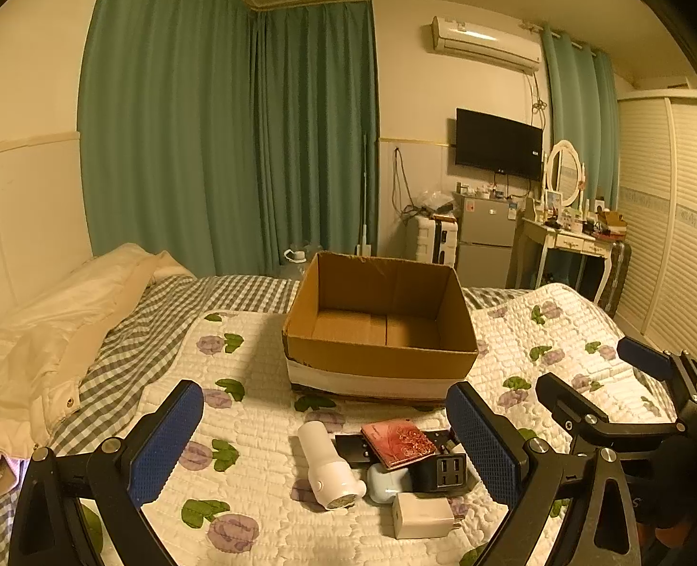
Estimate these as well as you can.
Query: Checking: how far is the light blue case at (385, 483) from my camera right now? (in inches)
Result: The light blue case at (385, 483) sits about 9.7 inches away.
Query: Give me the range from the camera to the white plug adapter at (421, 520). (in inches)
Result: 7.4 inches, roughly.
Query: I need the actual distance from the red patterned case at (399, 442) to the light blue case at (385, 483), not the on-screen one. (in inches)
Result: Around 2.1 inches, point to point.
Query: what is distance of the spot at (302, 295) to the camera
(in inches)
Result: Roughly 14.5 inches.
